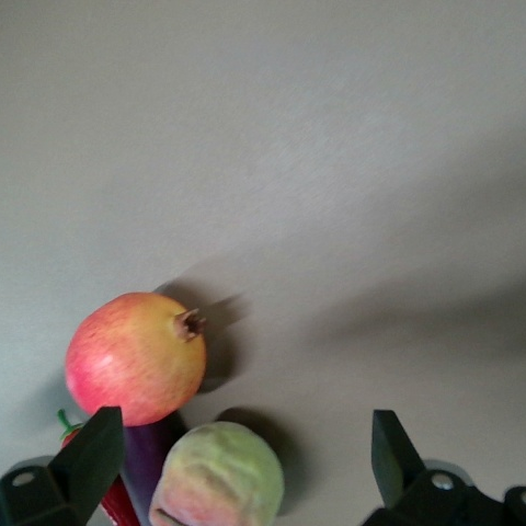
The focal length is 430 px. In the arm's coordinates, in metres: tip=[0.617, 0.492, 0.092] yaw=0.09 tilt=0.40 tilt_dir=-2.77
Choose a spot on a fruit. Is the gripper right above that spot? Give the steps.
Fruit: pixel (221, 479)
Spot straight below the gripper: (318, 333)
Error right in the picture ≈ -0.037 m
Error up in the picture ≈ -0.070 m
Picture right, in the arm's axes = (cos(yaw), sin(yaw)) = (cos(0.09), sin(0.09)) = (0.996, 0.090)
Picture up, in the arm's axes = (-sin(yaw), cos(yaw)) = (-0.090, 0.996)
Move = error right × picture right + error up × picture up = -0.037 × (0.996, 0.090) + (-0.070) × (-0.090, 0.996) = (-0.031, -0.073) m
Goal = tip + move = (0.617, 0.492) + (-0.031, -0.073) = (0.586, 0.419) m
Distance to move = √((-0.031)² + (-0.073)²) = 0.079 m
Lined up (within 0.02 m)? 0.079 ≥ 0.02, so no
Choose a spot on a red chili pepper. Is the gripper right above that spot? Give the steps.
Red chili pepper: pixel (116, 504)
Spot straight below the gripper: (318, 333)
Error right in the picture ≈ -0.134 m
Error up in the picture ≈ -0.134 m
Picture right, in the arm's axes = (cos(yaw), sin(yaw)) = (cos(0.09), sin(0.09)) = (0.996, 0.090)
Picture up, in the arm's axes = (-sin(yaw), cos(yaw)) = (-0.090, 0.996)
Move = error right × picture right + error up × picture up = -0.134 × (0.996, 0.090) + (-0.134) × (-0.090, 0.996) = (-0.121, -0.146) m
Goal = tip + move = (0.617, 0.492) + (-0.121, -0.146) = (0.496, 0.346) m
Distance to move = √((-0.121)² + (-0.146)²) = 0.190 m
Lined up (within 0.02 m)? 0.190 ≥ 0.02, so no
